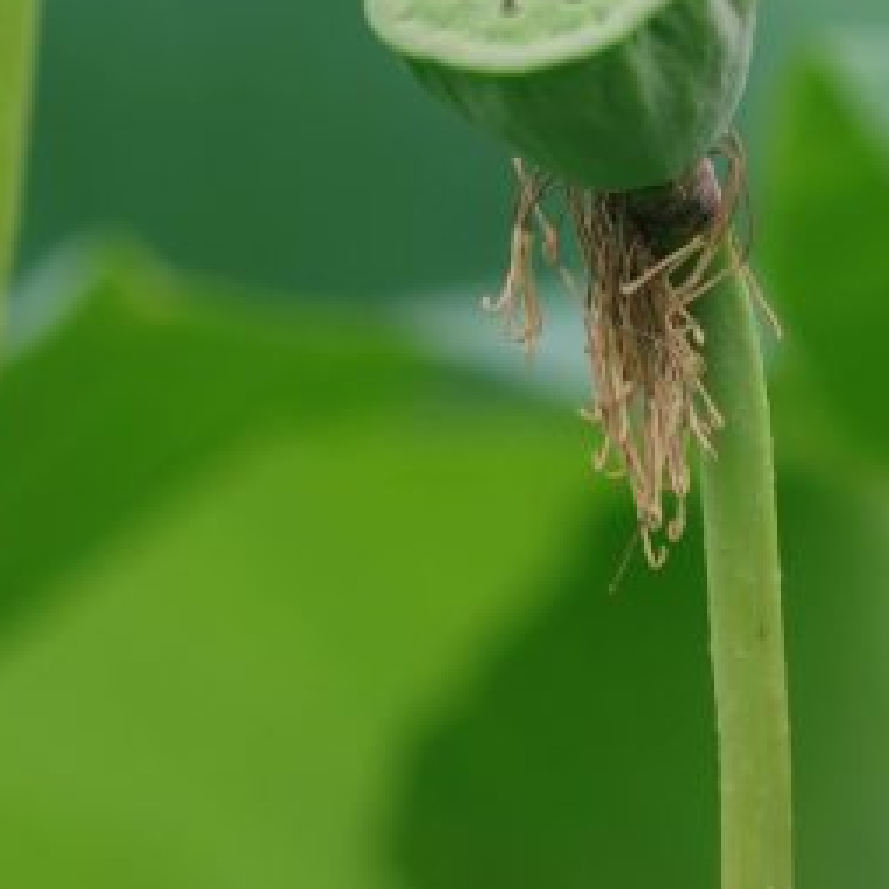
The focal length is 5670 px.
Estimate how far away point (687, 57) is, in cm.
89.0
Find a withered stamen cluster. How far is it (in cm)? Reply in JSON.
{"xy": [638, 320], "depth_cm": 94.5}
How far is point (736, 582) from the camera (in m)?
0.939
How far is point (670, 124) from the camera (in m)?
0.899
